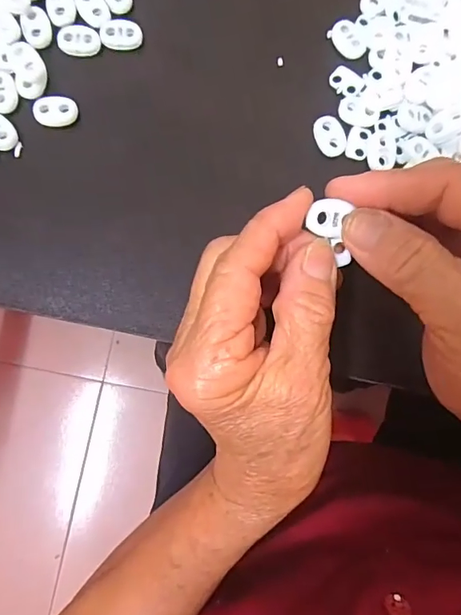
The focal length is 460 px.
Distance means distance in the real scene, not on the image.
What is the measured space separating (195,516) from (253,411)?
0.074 meters

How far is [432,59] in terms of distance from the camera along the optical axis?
25.0 cm

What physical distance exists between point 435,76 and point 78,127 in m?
0.195

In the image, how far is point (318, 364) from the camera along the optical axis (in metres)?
0.171

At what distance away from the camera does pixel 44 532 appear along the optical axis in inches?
64.69

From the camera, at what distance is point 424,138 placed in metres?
0.246

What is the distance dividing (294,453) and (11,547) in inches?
69.43

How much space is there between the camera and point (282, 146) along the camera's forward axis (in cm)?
25.3

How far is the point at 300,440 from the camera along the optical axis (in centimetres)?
17.4

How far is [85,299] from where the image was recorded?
0.760ft

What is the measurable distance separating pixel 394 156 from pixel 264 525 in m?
0.199

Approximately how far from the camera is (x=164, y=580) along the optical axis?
0.222 metres

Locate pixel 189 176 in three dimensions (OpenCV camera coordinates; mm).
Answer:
(-22, -70, 246)

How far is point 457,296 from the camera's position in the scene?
151mm

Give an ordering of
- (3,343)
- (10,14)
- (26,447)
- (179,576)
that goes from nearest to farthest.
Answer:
(179,576) → (10,14) → (3,343) → (26,447)

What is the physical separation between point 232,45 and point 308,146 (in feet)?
0.241

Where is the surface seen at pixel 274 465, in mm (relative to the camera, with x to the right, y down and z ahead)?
(17, 61, 177)

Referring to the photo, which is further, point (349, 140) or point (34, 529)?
point (34, 529)

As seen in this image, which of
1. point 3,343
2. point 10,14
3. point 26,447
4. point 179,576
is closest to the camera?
point 179,576

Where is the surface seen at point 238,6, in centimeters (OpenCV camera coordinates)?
(0.5, -17.2, 26.2)

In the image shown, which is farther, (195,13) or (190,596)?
(195,13)

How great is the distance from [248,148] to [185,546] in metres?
0.205

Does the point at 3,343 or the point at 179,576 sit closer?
the point at 179,576
